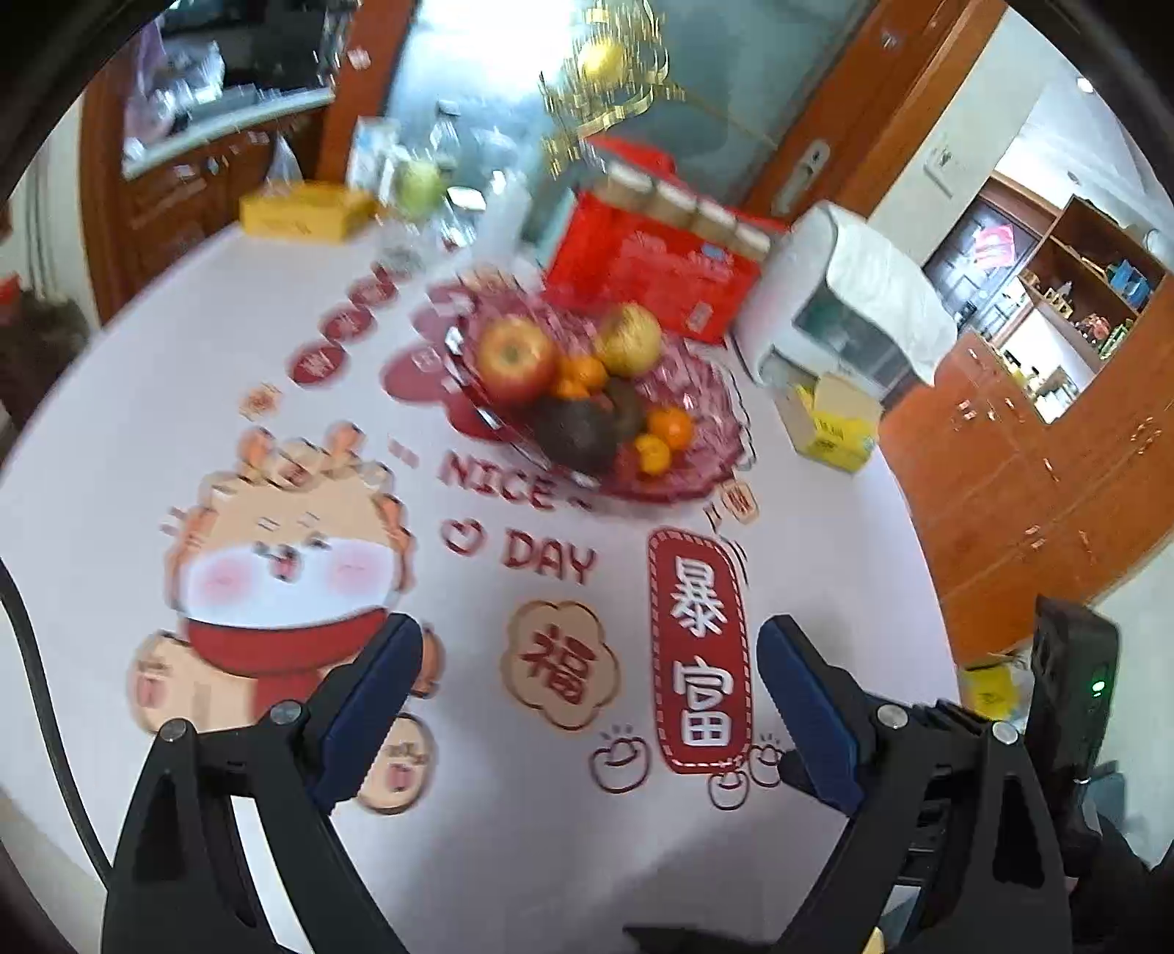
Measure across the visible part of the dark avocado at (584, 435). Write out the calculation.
Physical size ≈ 6.7 cm
Edges: (531, 422), (618, 444)
Size in the image = √((618 − 531)² + (444 − 422)²) = 90 px
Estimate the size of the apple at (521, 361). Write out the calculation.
Physical size ≈ 6.2 cm
Edges: (476, 361), (558, 361)
Size in the image = 558 − 476 = 82 px
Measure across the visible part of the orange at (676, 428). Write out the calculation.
Physical size ≈ 4.4 cm
Edges: (653, 410), (691, 440)
Size in the image = √((691 − 653)² + (440 − 410)²) = 48 px
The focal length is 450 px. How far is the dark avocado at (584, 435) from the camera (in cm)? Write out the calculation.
Distance = focal length × physical size / size in the image = 450 × 6.7 / 90 = 33.5 cm
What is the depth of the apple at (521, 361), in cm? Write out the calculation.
Distance = focal length × physical size / size in the image = 450 × 6.2 / 82 = 34.0 cm
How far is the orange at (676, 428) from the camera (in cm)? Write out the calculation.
Distance = focal length × physical size / size in the image = 450 × 4.4 / 48 = 41.3 cm
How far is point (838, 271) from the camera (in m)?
0.442
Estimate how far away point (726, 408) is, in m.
0.426
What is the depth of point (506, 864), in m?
0.197
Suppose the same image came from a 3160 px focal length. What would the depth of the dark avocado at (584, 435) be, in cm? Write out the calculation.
Distance = focal length × physical size / size in the image = 3160 × 6.7 / 90 = 235.2 cm
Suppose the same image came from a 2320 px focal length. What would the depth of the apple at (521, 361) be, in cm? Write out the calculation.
Distance = focal length × physical size / size in the image = 2320 × 6.2 / 82 = 175.4 cm
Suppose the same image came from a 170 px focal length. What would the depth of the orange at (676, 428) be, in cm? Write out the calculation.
Distance = focal length × physical size / size in the image = 170 × 4.4 / 48 = 15.6 cm
